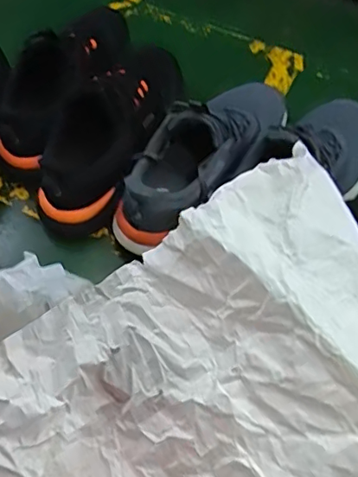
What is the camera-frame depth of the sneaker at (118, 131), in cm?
67.4
